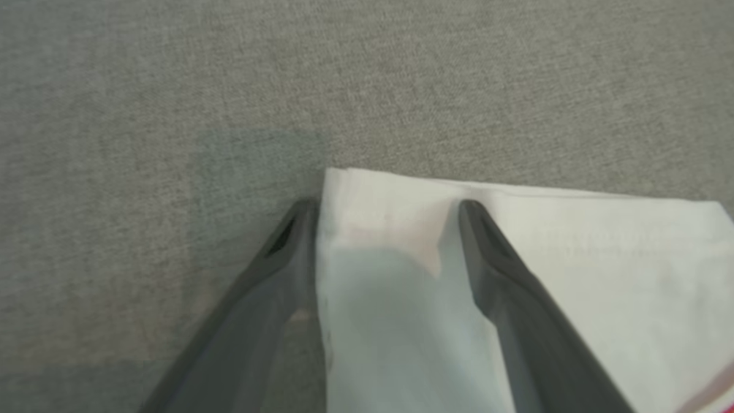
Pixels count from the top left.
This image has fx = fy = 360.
Q1. Is it the point at (384, 254) or the point at (553, 77) that's farther from the camera?
A1. point at (553, 77)

Q2. Is it the point at (129, 123) or the point at (615, 77) that's farther from the camera?
A2. point at (615, 77)

Q3. Give the depth of the white sleeve near (567, 267) relative to the camera. In mm, please. Number only.
A3. 112

Q4. Estimate the distance from the camera to the point at (521, 207). In mm, please. Number only.
A4. 112

Q5. At what distance from the camera does the point at (664, 96) appear? In mm, please. Number only.
A5. 127

Q6. Does the point at (407, 83) lie beyond 200mm of the camera? Reply YES or NO.
A6. NO

